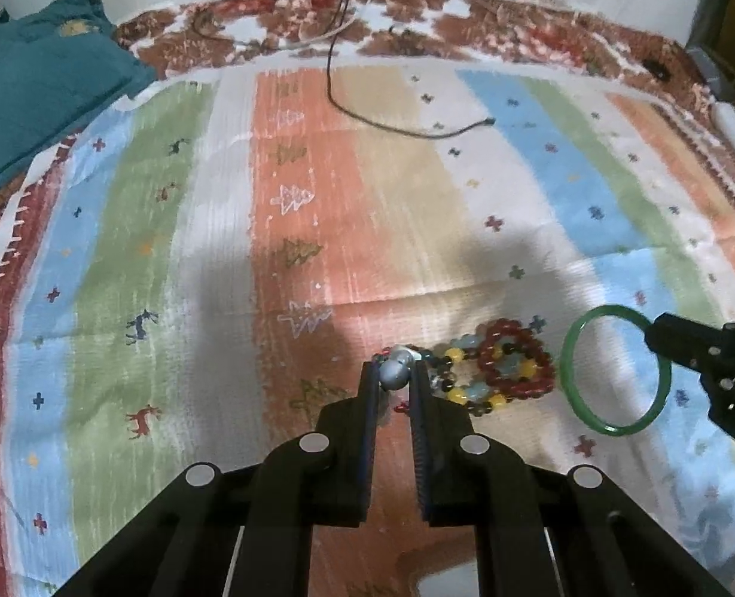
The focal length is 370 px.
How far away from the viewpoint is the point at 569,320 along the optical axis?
29.4 centimetres

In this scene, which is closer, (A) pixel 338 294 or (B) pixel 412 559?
(B) pixel 412 559

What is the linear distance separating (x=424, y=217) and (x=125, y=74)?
1.851 feet

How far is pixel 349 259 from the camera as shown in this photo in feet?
1.032

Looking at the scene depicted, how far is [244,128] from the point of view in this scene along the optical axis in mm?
394

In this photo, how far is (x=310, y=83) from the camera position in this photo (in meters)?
0.451

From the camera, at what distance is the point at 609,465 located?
22.8cm

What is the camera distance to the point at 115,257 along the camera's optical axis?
29.9 centimetres

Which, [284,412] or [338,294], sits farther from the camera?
[338,294]

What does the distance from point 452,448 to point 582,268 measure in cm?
31.7

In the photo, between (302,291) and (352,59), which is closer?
(302,291)

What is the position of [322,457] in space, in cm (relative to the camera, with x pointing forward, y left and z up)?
(7.5, 1.0, -3.5)

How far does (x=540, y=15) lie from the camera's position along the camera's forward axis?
2.038 ft

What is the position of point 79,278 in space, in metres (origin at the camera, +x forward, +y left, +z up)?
(0.286, 0.292, 0.017)

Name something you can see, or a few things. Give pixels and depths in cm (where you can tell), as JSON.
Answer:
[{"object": "black cable", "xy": [398, 130]}, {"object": "striped bedspread", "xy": [207, 262], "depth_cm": 30.0}, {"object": "teal cushion", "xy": [34, 83]}, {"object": "bangle", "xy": [578, 376]}, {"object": "pale bead bracelet", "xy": [396, 373]}]

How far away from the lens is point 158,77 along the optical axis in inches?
18.32

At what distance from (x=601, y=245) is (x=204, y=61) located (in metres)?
0.664

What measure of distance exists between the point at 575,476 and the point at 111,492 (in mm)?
295
